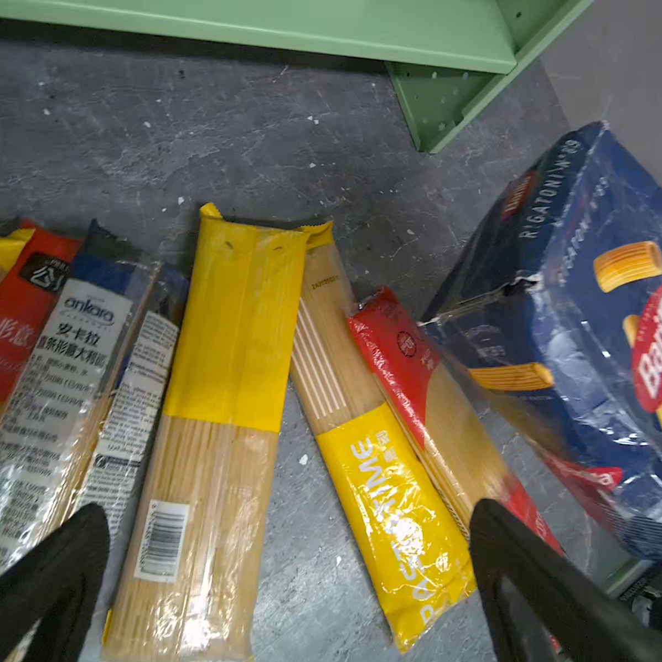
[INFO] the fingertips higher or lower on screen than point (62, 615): higher
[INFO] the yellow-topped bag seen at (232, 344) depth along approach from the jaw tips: 16.1 cm
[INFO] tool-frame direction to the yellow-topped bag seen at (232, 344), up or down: down
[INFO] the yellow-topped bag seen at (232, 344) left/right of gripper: left
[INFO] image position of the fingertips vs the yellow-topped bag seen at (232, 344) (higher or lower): lower
